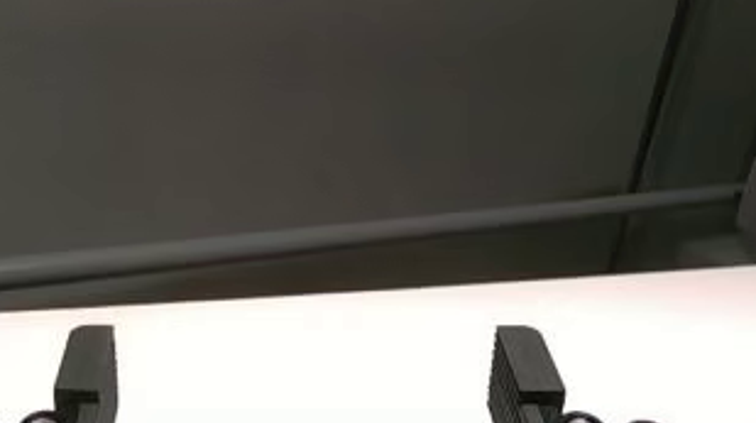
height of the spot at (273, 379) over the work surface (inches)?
0.0 in
